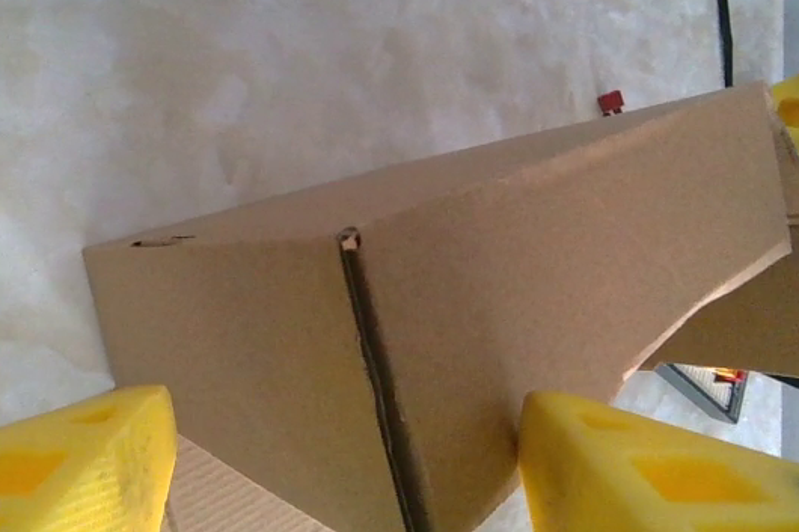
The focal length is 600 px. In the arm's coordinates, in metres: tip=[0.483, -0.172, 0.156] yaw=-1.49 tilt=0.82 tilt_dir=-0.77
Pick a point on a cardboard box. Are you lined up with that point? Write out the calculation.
Cardboard box: at (348, 336)
Spot straight below the gripper: (346, 418)
Offset right in the image: about -0.006 m
Offset up in the image: about 0.015 m
Image right, in the arm's axes = (cos(yaw), sin(yaw)) = (cos(-1.49), sin(-1.49)) = (0.081, -0.997)
Image up, in the arm's axes = (-sin(yaw), cos(yaw)) = (0.997, 0.081)
Move = offset right * image right + offset up * image up = -0.006 * (0.081, -0.997) + 0.015 * (0.997, 0.081) = (0.014, 0.007) m
Goal = tip + move = (0.483, -0.172) + (0.014, 0.007) = (0.497, -0.165) m
Length of the move = sqrt(0.014^2 + 0.007^2) = 0.016 m
Lined up (within 0.02 m)? 0.016 < 0.02, so yes
